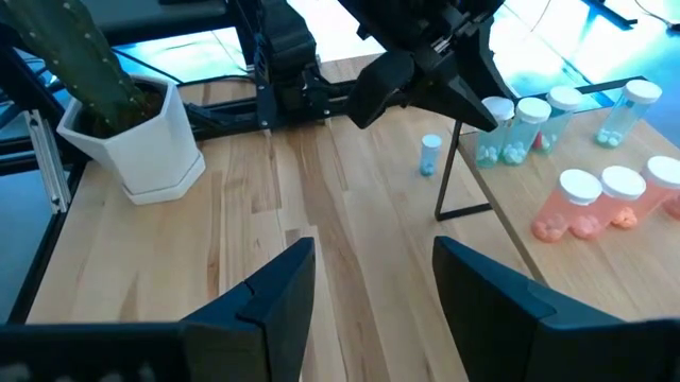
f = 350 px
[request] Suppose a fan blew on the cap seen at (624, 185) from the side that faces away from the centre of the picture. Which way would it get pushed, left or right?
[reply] left
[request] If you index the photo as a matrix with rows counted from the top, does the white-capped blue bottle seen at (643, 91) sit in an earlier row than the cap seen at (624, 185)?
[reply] yes
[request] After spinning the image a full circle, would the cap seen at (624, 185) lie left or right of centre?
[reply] right
